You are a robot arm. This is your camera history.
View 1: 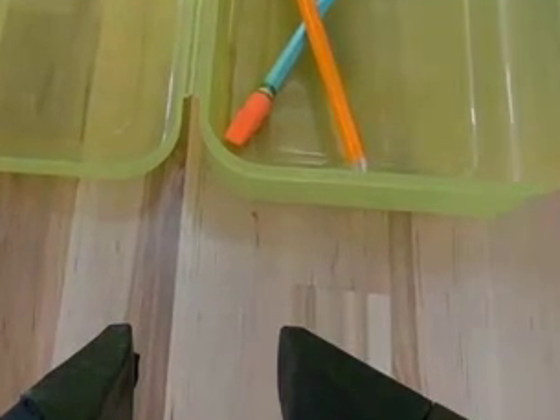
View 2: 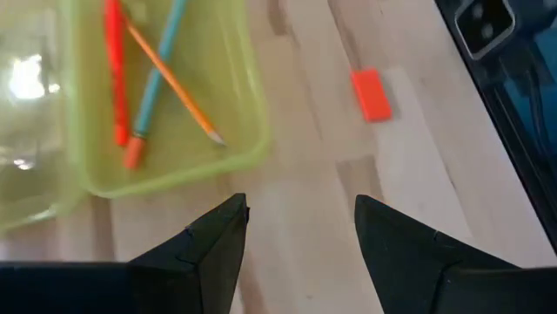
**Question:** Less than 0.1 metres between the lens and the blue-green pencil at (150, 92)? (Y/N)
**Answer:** N

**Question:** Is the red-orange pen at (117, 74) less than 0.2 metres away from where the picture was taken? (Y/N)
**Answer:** N

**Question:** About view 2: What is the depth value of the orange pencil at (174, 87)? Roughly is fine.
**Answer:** 0.23 metres

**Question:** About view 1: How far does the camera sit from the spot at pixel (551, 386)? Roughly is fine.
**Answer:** 0.25 metres

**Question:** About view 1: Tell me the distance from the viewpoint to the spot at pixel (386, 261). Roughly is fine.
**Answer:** 0.26 metres

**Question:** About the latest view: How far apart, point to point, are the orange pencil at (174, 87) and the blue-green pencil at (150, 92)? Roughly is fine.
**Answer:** 0.02 metres

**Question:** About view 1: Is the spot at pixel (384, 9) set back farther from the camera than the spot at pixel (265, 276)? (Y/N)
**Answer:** Y

